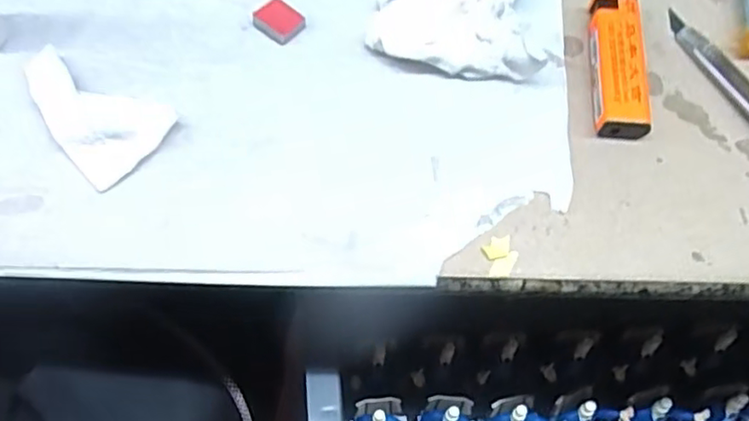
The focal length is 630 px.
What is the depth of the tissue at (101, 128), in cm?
31.1
